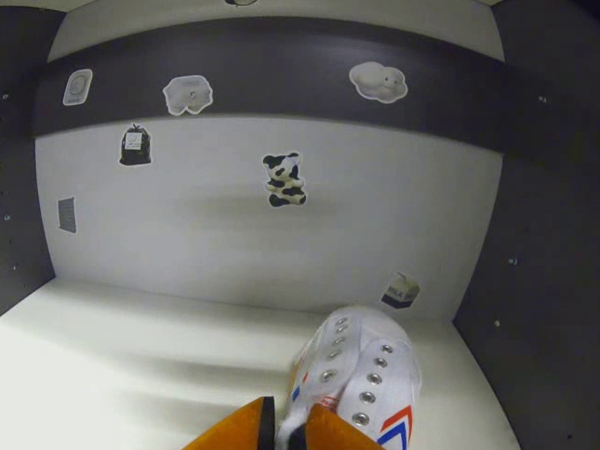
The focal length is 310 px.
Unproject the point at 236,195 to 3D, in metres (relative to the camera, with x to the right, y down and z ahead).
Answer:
(-0.056, -0.031, 0.262)

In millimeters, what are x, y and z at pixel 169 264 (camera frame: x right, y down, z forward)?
(-134, 43, 283)

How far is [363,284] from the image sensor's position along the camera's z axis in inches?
11.28

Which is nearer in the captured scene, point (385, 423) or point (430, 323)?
point (385, 423)

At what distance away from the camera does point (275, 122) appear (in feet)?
0.796

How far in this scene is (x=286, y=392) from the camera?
0.184 metres

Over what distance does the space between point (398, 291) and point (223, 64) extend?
299 mm

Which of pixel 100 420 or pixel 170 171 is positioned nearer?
pixel 100 420

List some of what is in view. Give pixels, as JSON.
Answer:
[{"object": "white shoe", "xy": [365, 375]}]

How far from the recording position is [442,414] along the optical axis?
16.1cm

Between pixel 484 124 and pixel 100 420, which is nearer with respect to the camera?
pixel 100 420

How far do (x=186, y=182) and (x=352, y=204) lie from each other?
0.151m

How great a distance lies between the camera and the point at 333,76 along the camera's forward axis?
230mm

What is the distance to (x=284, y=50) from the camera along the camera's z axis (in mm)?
222

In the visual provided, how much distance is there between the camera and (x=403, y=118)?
9.43 inches

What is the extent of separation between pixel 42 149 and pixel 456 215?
456 millimetres

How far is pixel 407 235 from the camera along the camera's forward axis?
0.272 meters

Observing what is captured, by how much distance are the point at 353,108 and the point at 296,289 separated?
0.201 meters
